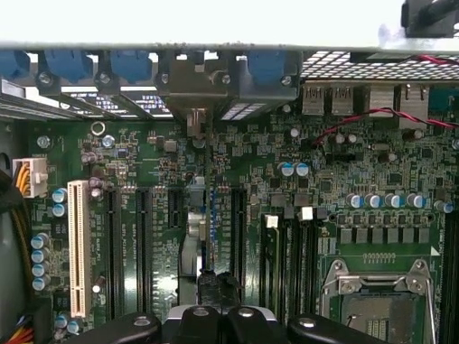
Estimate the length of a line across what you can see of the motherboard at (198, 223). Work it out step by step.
True span ≈ 27.4 cm
Endpoints: (32, 215), (443, 235)
Apparent span = √((443 - 32)² + (235 - 215)²) = 411 px
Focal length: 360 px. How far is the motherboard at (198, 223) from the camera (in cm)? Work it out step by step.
Depth = focal length × true span / apparent span = 360 × 27.4 / 411 = 24.0 cm
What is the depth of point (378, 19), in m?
0.079
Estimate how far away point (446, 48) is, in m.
0.081
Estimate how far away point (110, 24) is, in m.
0.078
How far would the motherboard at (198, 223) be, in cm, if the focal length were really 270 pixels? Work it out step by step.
Depth = focal length × true span / apparent span = 270 × 27.4 / 411 = 18.0 cm
